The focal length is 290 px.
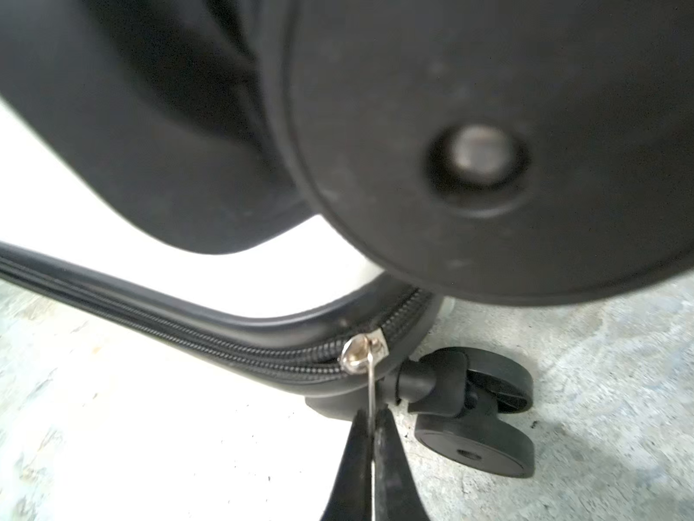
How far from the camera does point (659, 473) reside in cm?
14.6

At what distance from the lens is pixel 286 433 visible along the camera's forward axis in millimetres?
195

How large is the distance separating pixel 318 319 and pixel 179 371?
197 millimetres

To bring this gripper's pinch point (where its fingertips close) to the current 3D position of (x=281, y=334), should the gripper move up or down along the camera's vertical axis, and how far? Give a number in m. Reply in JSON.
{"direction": "up", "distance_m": 0.027}

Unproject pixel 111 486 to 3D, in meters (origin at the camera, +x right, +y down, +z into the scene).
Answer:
(-0.153, 0.137, 0.201)

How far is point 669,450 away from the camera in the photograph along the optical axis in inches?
5.91

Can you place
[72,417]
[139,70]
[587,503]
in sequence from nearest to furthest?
[139,70] < [587,503] < [72,417]

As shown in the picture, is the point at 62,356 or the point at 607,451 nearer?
the point at 607,451

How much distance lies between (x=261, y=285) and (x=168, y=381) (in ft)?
0.619

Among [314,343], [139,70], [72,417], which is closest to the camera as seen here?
[139,70]

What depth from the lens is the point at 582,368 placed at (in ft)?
0.595

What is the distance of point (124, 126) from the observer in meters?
0.058

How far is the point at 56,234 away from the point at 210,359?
73mm

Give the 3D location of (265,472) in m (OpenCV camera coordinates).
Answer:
(-0.050, 0.122, 0.185)

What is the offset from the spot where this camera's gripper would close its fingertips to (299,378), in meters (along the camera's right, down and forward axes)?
(-0.023, -0.012, 0.007)

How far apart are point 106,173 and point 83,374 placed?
0.276 metres

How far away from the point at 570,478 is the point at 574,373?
0.189 feet

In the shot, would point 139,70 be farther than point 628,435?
No

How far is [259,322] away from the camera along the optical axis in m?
0.104

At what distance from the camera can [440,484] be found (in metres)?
0.162

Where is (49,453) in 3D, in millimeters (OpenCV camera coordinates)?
(-210, 127, 222)

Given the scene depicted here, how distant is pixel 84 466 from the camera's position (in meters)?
0.212

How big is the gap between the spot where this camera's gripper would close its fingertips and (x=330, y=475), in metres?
0.107

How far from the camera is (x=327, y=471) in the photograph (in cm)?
17.7

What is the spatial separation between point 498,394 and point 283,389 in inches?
5.00

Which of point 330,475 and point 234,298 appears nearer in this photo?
point 234,298

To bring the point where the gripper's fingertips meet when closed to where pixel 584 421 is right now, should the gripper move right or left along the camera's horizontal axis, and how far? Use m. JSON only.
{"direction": "right", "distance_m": 0.134}
